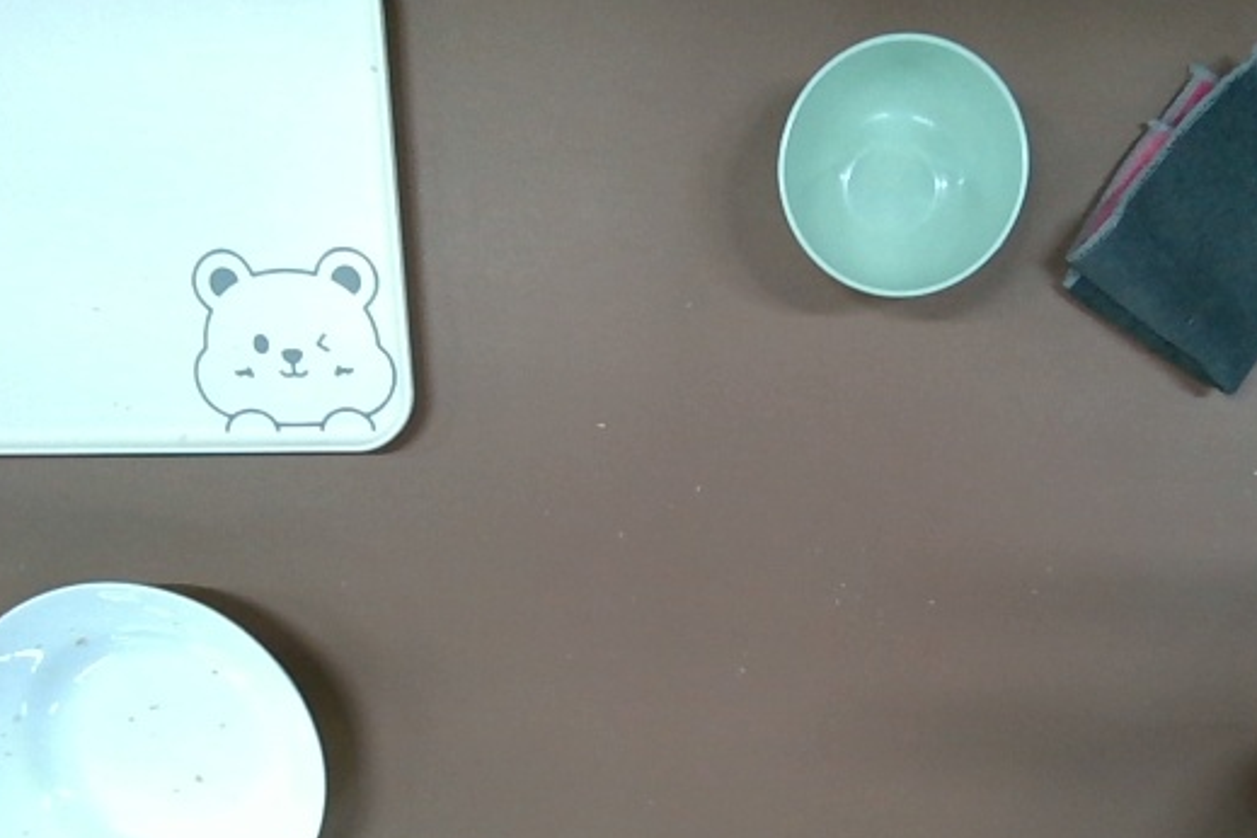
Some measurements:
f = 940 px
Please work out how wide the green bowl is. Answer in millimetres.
Approximately 120 millimeters.
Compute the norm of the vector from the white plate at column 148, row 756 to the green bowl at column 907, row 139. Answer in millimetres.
Approximately 575 millimeters.
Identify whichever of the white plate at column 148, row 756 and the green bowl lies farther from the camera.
The white plate.
